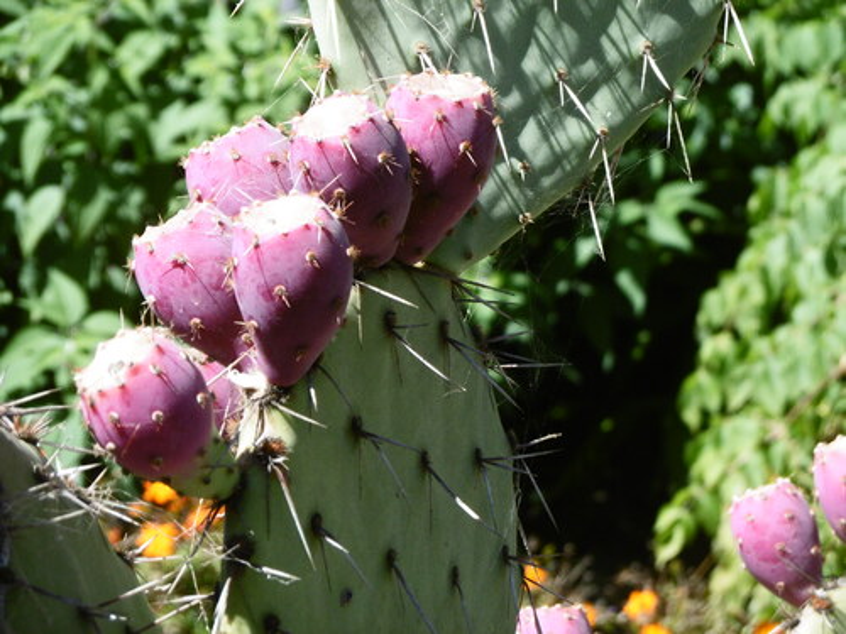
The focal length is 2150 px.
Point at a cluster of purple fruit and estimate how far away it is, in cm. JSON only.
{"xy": [280, 254], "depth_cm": 62.5}
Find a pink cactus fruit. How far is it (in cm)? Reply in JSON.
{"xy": [442, 151], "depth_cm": 69.0}
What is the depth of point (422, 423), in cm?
71.8
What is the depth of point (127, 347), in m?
0.611
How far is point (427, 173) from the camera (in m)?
0.695
